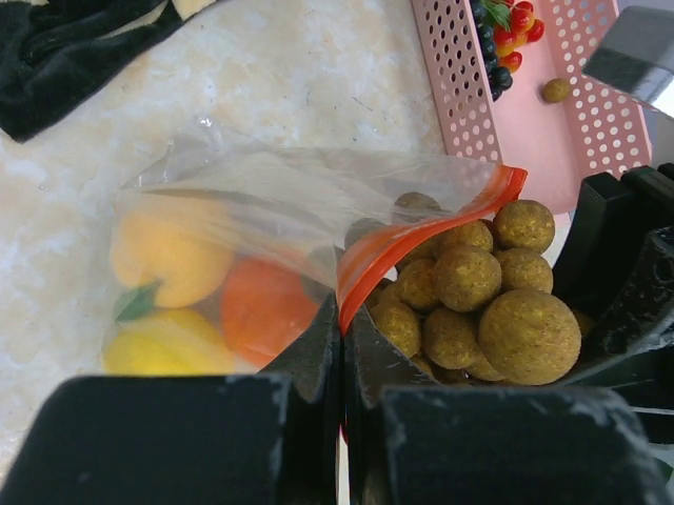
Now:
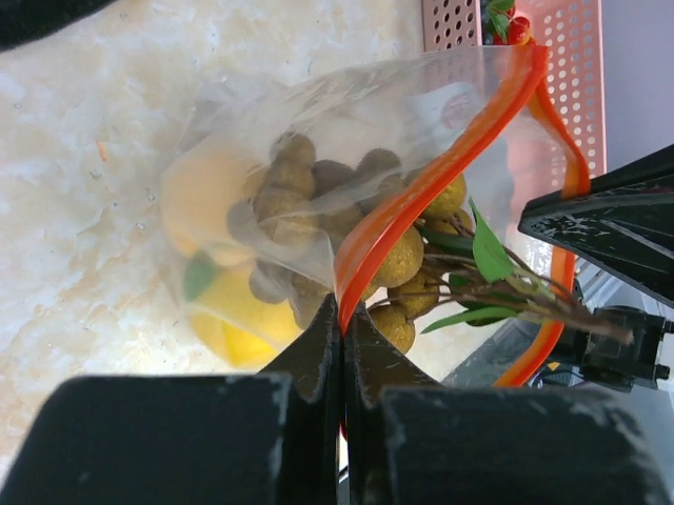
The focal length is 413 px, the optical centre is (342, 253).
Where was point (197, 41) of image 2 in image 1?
[195, 96]
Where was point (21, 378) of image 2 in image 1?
hidden
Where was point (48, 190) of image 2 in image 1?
[76, 260]
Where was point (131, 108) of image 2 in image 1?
[141, 170]
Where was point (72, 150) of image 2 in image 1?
[93, 219]
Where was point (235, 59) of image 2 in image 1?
[233, 105]
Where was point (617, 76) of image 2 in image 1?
hidden
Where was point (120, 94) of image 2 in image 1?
[130, 159]
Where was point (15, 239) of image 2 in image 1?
[52, 310]
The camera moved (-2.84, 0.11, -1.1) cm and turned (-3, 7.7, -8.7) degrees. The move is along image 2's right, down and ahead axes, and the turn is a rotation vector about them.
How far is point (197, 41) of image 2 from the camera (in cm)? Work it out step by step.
Match in image 1: (195, 96)
Lens distortion: small
With the camera's turn undone = (195, 96) rotated by (3, -7.7, 8.7) degrees = (155, 34)
Disparity in x = 155 - 197 = -42 px
Pixels from centre = 155 - 342 = -187 px
Depth = (focal length * move right - pixels from centre * move ahead) / disparity = (413 * (-2.84) - (-187) * (-1.1)) / (-42) = (-1172.92 - 205.7) / (-42) = -1378.62 / (-42) = 32.8 cm
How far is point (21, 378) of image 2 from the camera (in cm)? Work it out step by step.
Match in image 1: hidden, so can't triangulate
Estimated depth: about 27.7 cm
